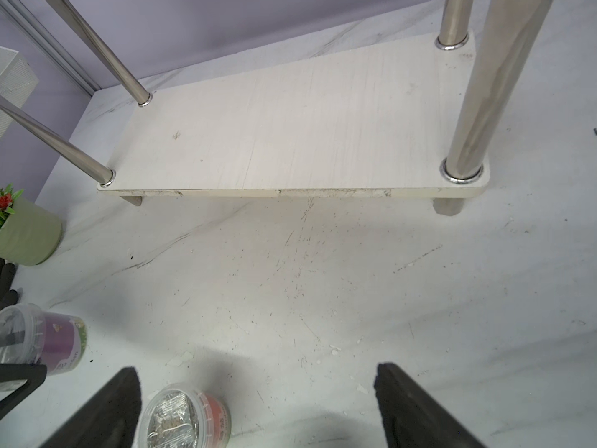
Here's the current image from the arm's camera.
Estimate the true distance between point (249,78) and point (555,80). 360 mm
please estimate depth for point (555,80) 355 mm
how far apart point (272,250) and point (303,183) 95 mm
How far into the scene is point (249,78), counting from the camera? 408 mm
the depth at point (303,183)? 306 mm
What distance is point (227,29) from the camera at? 561 mm
How far is point (405,355) from where the picture was taken? 278 mm
Depth to point (157,151), please. 396 mm
